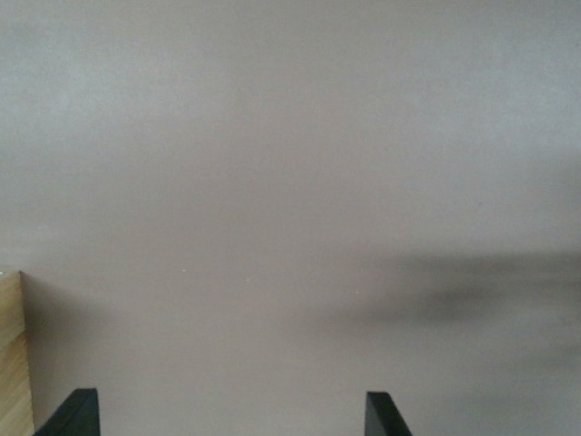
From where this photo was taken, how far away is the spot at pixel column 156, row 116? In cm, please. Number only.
48.7

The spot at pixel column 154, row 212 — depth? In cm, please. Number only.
50.4

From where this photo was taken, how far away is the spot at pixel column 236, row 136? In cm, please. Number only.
49.6

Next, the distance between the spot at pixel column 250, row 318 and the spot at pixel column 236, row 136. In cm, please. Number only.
21.0

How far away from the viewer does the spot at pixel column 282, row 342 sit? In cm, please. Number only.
53.9

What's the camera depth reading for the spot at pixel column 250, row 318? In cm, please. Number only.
53.1

